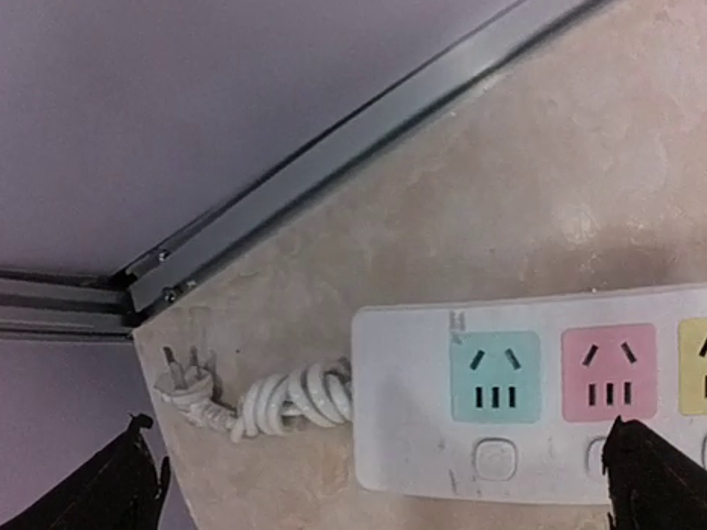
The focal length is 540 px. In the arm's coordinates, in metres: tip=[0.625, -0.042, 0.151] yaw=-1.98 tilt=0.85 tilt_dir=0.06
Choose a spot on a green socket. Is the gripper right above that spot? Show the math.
Green socket: at (495, 375)
Going straight down, the gripper lands at: (506, 402)
Error right in the image ≈ -0.003 m
Error up in the image ≈ 0.010 m
Image right, in the arm's axes = (cos(yaw), sin(yaw)) = (cos(-1.98), sin(-1.98)) = (-0.398, -0.917)
Image up, in the arm's axes = (-sin(yaw), cos(yaw)) = (0.917, -0.398)
Move = error right × image right + error up × image up = -0.003 × (-0.398, -0.917) + 0.010 × (0.917, -0.398) = (0.010, -0.001) m
New position = tip + move = (0.625, -0.042) + (0.010, -0.001) = (0.635, -0.043) m
Distance to move = √(0.010² + (-0.001)²) = 0.010 m
Lined up (within 0.02 m)? 0.010 < 0.02, so yes
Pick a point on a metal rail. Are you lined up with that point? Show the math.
Metal rail: at (493, 59)
Going straight down, the gripper lands at: (506, 402)
Error right in the image ≈ 0.000 m
Error up in the image ≈ 0.153 m
Image right, in the arm's axes = (cos(yaw), sin(yaw)) = (cos(-1.98), sin(-1.98)) = (-0.398, -0.917)
Image up, in the arm's axes = (-sin(yaw), cos(yaw)) = (0.917, -0.398)
Move = error right × image right + error up × image up = 0.000 × (-0.398, -0.917) + 0.153 × (0.917, -0.398) = (0.140, -0.061) m
New position = tip + move = (0.625, -0.042) + (0.140, -0.061) = (0.765, -0.103) m
Distance to move = √(0.140² + (-0.061)²) = 0.153 m
Lined up (within 0.02 m)? 0.153 ≥ 0.02, so no
